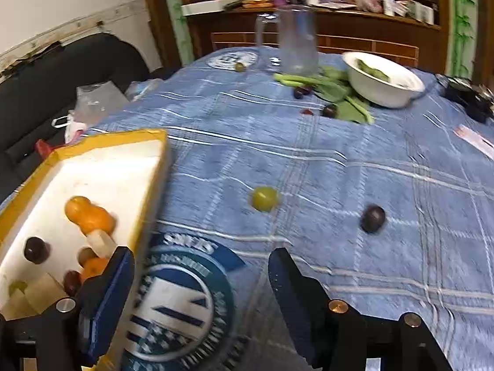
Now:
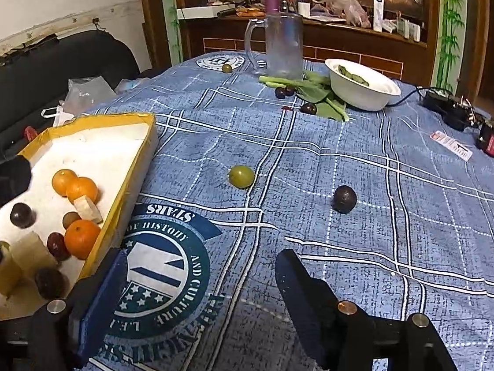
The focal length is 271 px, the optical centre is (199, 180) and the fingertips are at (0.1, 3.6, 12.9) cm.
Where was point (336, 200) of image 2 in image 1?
[365, 220]
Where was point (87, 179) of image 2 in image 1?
[100, 209]
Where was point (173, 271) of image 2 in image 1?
[196, 311]
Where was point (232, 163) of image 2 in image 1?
[253, 181]
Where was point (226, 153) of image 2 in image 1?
[246, 169]
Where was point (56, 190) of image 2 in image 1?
[69, 219]
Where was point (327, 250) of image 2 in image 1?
[356, 280]
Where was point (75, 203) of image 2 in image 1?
[89, 237]
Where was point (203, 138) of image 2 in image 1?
[220, 152]
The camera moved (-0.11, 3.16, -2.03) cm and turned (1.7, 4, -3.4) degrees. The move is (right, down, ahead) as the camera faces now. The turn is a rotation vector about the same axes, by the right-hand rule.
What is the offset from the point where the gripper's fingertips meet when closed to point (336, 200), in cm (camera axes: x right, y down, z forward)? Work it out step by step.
In image 1: (365, 220)
Lens distortion: too large to triangulate
Depth ≈ 23.3 cm
Right of the camera ≈ 12.9 cm
Down from the camera ≈ 1.8 cm
From the fingertips = (right, down, depth) - fingertips = (12.9, 1.8, 23.3) - (0.1, 3.6, 12.9) = (12.8, -1.8, 10.4) cm
Would closing now pinch that exact spot? no
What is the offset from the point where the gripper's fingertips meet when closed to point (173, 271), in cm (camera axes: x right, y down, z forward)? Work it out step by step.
In image 1: (196, 311)
Lens distortion: too large to triangulate
Depth ≈ 20.6 cm
Right of the camera ≈ -2.1 cm
Down from the camera ≈ 7.2 cm
From the fingertips = (right, down, depth) - fingertips = (-2.1, 7.2, 20.6) - (0.1, 3.6, 12.9) = (-2.2, 3.6, 7.7) cm
Would closing now pinch that exact spot? no
